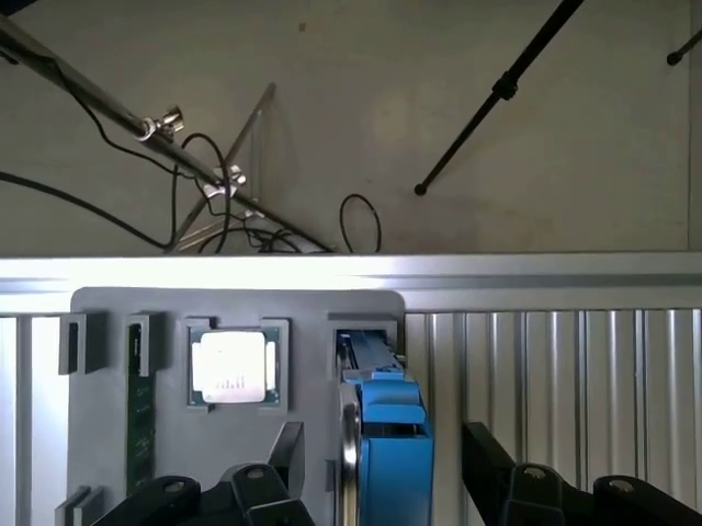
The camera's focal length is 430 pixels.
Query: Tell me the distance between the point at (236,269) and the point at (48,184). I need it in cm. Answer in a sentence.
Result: I'd say 109.3 centimeters.
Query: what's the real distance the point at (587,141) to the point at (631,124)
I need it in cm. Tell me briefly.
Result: approx 13.0 centimeters
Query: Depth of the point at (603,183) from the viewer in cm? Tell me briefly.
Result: Around 112.3 centimeters.
